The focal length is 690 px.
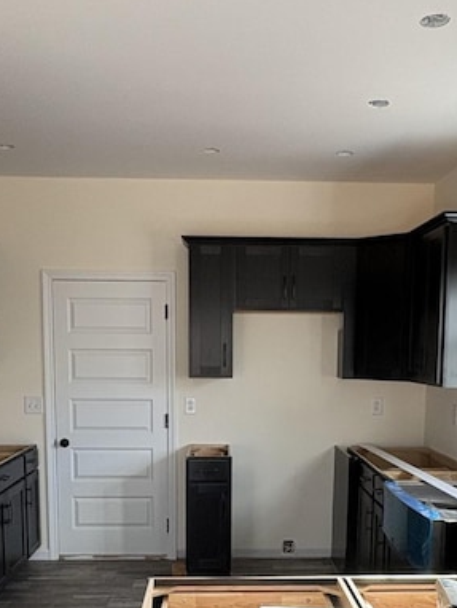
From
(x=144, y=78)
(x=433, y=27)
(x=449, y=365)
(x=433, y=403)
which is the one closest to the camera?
(x=433, y=27)

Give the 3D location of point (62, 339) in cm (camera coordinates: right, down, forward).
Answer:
(-125, 30, 527)

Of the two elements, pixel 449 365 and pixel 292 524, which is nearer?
pixel 449 365

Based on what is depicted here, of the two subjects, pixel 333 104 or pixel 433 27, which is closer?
pixel 433 27

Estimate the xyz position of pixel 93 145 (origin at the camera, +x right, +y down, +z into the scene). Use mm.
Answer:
(-825, -921, 4501)

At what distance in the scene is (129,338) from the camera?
17.3ft

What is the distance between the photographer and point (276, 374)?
5.25 meters

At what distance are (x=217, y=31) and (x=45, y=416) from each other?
10.7 ft

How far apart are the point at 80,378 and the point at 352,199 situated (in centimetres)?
245

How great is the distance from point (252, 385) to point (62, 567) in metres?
1.99

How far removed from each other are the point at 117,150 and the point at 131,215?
79 cm

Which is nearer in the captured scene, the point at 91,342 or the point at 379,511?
the point at 379,511

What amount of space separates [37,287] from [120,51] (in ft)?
8.44

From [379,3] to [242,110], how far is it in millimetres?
1215

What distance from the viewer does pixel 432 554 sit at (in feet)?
9.62

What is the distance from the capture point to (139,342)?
5273mm

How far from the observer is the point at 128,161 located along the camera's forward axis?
16.0ft

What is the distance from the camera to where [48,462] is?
204 inches

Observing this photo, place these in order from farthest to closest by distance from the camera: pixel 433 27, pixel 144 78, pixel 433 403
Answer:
1. pixel 433 403
2. pixel 144 78
3. pixel 433 27

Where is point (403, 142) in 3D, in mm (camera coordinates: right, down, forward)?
(1054, -925, 4368)

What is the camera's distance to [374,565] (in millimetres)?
3944

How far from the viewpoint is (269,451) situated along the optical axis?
5.21m

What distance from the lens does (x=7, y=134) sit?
429 cm
